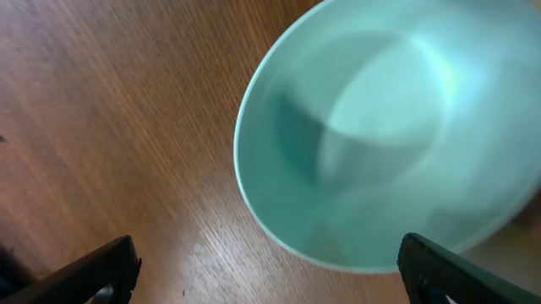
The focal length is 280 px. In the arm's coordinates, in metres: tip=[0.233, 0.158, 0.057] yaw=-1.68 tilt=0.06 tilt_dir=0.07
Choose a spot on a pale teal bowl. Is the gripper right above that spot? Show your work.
Pale teal bowl: pixel (387, 132)
Where the gripper would land: (270, 205)
Offset right in the picture ≈ 0.062 m
Offset up in the picture ≈ 0.022 m
Picture right, in the arm's axes = (cos(yaw), sin(yaw)) = (cos(-1.68), sin(-1.68)) = (-0.109, -0.994)
Picture up, in the arm's axes = (-sin(yaw), cos(yaw)) = (0.994, -0.109)
Move = offset right × picture right + offset up × picture up = 0.062 × (-0.109, -0.994) + 0.022 × (0.994, -0.109) = (0.015, -0.064) m
Target = tip + move = (0.233, 0.158) + (0.015, -0.064) = (0.248, 0.094) m
Distance to move = √(0.015² + (-0.064)²) = 0.066 m
Lined up (within 0.02 m)? 0.066 ≥ 0.02, so no
